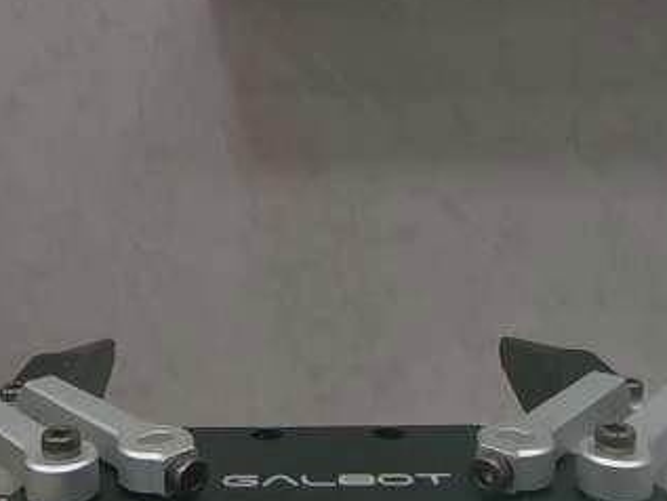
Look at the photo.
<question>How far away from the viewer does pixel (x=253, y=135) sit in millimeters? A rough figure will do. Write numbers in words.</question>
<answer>Five hundred fifty-one millimetres.</answer>
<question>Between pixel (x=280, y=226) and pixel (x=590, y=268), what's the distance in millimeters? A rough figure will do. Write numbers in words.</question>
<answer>Two hundred one millimetres.</answer>
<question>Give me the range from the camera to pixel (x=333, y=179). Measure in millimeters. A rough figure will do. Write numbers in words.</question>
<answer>Five hundred fifty millimetres.</answer>
